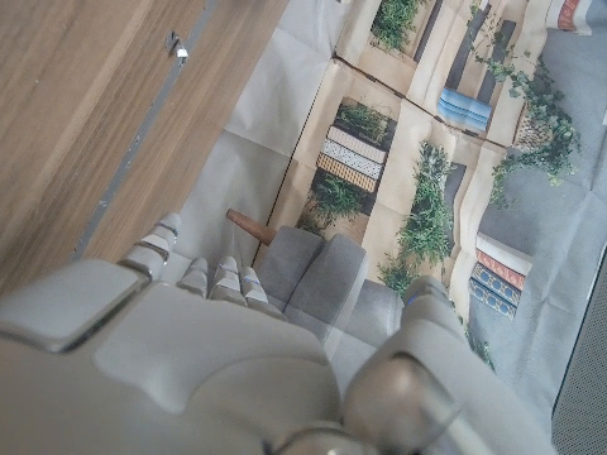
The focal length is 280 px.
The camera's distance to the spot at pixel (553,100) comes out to 68.7 cm.
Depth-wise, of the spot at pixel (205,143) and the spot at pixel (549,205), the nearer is the spot at pixel (205,143).
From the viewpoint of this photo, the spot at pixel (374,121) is 60.0 cm away.
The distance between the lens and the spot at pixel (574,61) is 69.7 cm.
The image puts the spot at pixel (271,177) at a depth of 53.7 cm.
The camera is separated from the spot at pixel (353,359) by 52.9 cm.
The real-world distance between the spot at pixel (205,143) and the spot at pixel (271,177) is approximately 13.1 cm.
